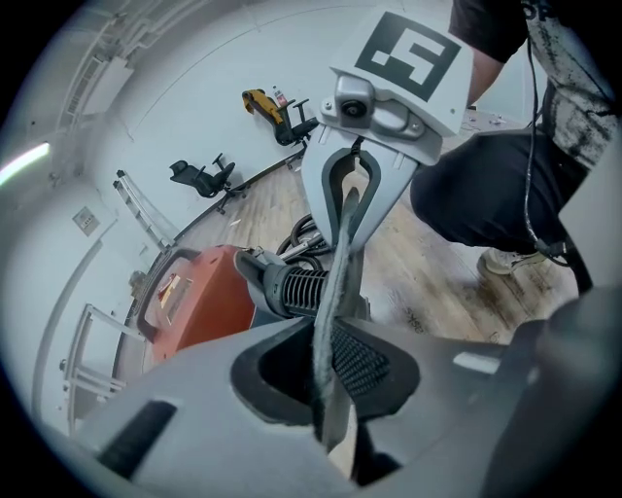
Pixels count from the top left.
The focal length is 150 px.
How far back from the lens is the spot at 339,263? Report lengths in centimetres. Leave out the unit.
13.3
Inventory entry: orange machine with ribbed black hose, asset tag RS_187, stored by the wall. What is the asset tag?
RS_187
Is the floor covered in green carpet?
No, the floor has a wood-look surface rather than green carpet.
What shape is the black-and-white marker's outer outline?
It is roughly square.
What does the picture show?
A fisheye view from a gripper shows another gripper with a printed marker holding a thin grey strip, with a person beside it, an orange machine and chairs in a white-walled room.
